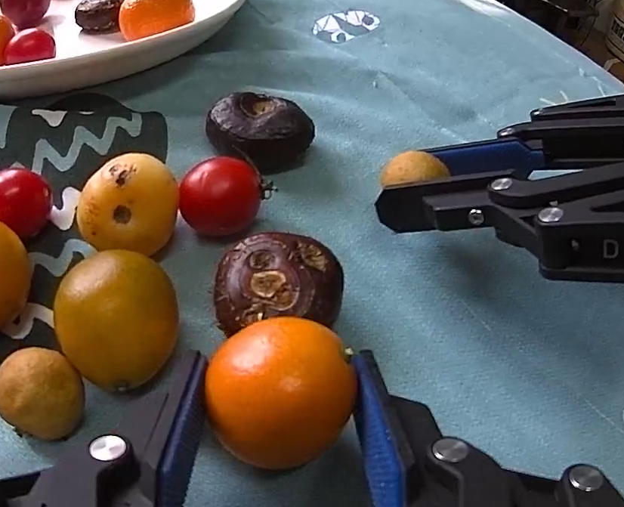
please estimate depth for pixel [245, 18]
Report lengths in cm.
29.8 cm.
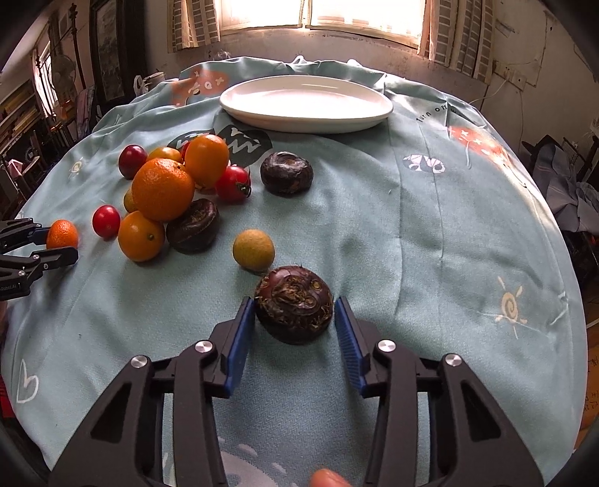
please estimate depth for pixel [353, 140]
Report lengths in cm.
24.3 cm.
